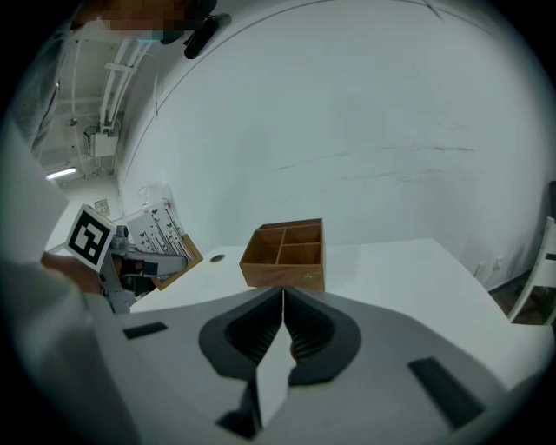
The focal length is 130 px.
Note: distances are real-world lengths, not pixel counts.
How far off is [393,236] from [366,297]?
1.454 feet

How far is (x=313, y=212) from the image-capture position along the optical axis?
0.58 meters

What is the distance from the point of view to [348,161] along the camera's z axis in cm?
46.5

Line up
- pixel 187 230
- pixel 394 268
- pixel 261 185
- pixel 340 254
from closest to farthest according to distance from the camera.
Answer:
pixel 394 268 < pixel 340 254 < pixel 261 185 < pixel 187 230

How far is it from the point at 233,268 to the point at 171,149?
113.5cm

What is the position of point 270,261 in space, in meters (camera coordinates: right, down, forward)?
(-0.030, 0.119, 0.388)

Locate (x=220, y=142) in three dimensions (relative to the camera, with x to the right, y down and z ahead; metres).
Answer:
(-0.343, -0.449, 0.641)

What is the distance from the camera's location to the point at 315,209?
1.890ft

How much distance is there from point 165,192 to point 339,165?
1366mm

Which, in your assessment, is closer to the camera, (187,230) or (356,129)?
(356,129)

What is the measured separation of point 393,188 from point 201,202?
1.09 meters

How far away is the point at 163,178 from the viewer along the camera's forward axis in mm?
970

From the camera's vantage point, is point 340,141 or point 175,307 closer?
point 175,307

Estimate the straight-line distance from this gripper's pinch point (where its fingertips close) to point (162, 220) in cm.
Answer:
24.2

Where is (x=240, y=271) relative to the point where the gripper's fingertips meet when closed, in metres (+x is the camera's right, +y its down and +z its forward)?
(-0.119, 0.102, 0.279)

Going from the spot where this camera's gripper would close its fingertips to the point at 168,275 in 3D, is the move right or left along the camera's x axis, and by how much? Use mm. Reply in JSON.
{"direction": "left", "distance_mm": 175}

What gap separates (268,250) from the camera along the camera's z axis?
38.7 centimetres

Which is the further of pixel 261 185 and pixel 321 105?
pixel 261 185

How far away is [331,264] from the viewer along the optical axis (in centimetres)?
32.9

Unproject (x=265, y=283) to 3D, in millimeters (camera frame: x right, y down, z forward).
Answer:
(-37, 149, 298)

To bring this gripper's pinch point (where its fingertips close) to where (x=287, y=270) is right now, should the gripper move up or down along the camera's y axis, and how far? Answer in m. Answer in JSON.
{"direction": "down", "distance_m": 0.049}

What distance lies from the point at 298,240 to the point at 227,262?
0.29 m

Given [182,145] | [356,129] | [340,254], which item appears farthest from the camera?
[182,145]

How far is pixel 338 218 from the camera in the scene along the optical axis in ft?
1.81

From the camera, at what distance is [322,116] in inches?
17.31

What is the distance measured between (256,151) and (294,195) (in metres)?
0.29

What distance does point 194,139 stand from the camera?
2.304 feet
